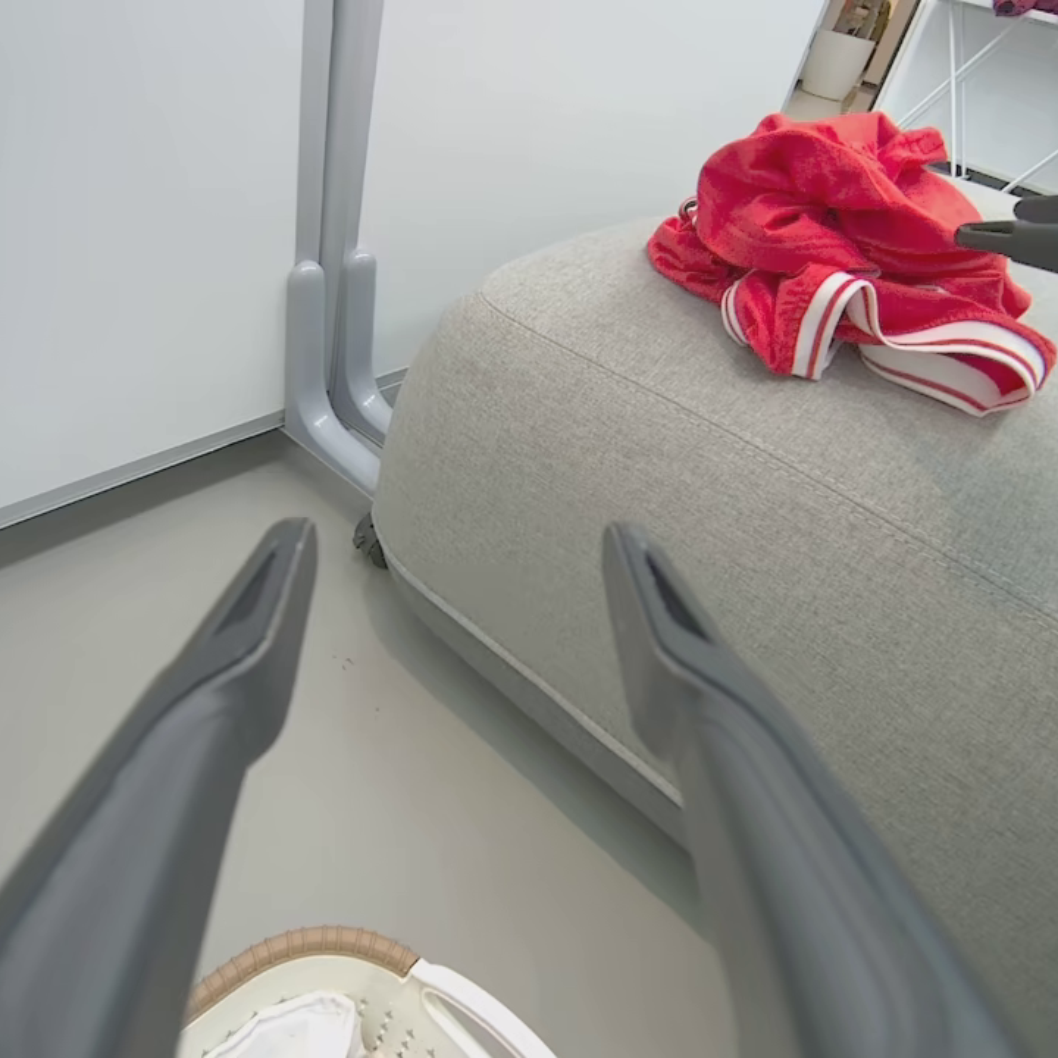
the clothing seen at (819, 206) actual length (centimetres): 20.3
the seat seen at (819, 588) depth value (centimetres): 34.7
